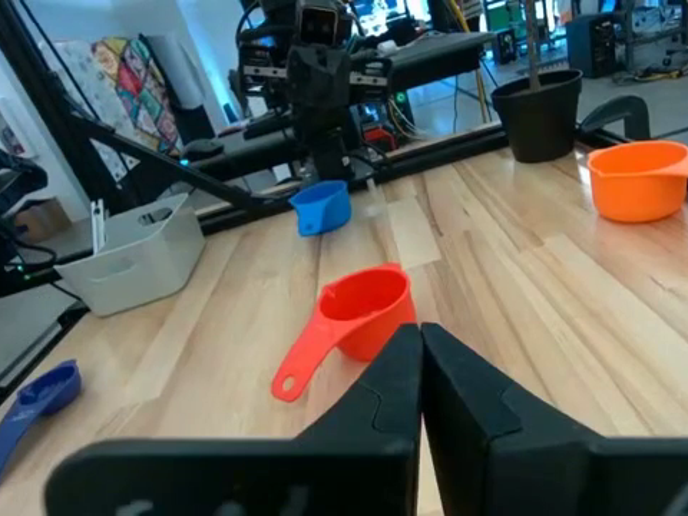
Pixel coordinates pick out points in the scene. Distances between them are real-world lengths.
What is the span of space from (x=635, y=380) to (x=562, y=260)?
155 millimetres

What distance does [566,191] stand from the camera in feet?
1.685

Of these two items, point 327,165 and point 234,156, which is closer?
point 327,165

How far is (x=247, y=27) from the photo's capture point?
0.613 meters

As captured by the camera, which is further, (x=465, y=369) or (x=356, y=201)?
(x=356, y=201)

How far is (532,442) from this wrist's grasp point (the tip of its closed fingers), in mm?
55

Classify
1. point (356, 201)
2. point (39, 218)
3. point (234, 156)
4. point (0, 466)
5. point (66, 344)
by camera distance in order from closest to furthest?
point (0, 466)
point (66, 344)
point (356, 201)
point (234, 156)
point (39, 218)

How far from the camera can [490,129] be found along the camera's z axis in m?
0.764

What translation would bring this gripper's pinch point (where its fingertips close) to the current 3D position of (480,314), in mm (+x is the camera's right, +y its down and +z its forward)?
(93, 27, 260)

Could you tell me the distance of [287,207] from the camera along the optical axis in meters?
0.773

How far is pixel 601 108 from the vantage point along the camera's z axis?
0.602m

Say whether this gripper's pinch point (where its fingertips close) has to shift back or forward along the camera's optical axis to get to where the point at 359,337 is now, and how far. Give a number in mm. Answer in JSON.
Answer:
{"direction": "forward", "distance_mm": 236}

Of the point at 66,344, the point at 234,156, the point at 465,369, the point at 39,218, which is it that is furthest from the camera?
the point at 39,218

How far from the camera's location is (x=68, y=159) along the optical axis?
736mm

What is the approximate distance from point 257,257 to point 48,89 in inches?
15.55

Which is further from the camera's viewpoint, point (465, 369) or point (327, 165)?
point (327, 165)

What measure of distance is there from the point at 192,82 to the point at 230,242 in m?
5.635

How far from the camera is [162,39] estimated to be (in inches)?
216.54

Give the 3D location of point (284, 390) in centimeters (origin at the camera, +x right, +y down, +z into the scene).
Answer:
(-4.0, 9.2, 32.1)

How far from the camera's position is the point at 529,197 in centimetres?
53.4

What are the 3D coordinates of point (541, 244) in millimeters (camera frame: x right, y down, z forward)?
(192, -13, 433)

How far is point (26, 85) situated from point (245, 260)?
15.96 inches

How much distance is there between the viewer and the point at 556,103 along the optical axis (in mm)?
572

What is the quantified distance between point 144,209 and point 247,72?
1.031ft

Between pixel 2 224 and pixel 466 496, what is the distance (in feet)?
3.168

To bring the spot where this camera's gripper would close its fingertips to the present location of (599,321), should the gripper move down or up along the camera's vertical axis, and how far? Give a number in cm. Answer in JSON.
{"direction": "down", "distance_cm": 2.6}

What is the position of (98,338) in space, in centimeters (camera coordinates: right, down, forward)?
(-28.9, 9.6, 56.3)
